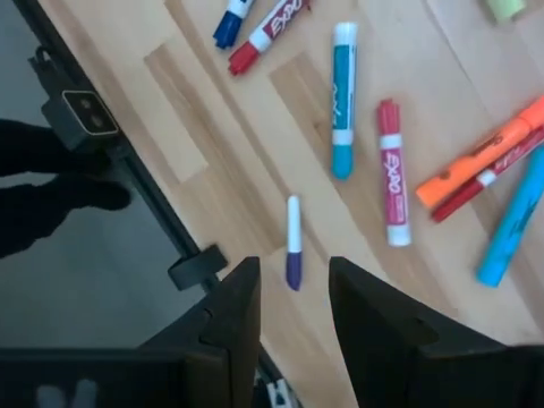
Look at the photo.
[INFO] the spot at pixel column 213, row 137 depth from viewpoint: 33.2 centimeters
[INFO] camera range to the spot at pixel column 487, row 76: 29.2 centimeters
[INFO] the spot at pixel column 390, row 237 observed depth: 31.6 centimeters
[INFO] the spot at pixel column 333, row 217/the spot at pixel column 392, row 304 closer to camera: The spot at pixel column 392, row 304
[INFO] the spot at pixel column 322, row 384 vs the spot at pixel column 384, row 19 farther: The spot at pixel column 322, row 384
[INFO] distance between the spot at pixel column 392, row 304 and the spot at pixel column 390, row 237: 25.3 centimeters
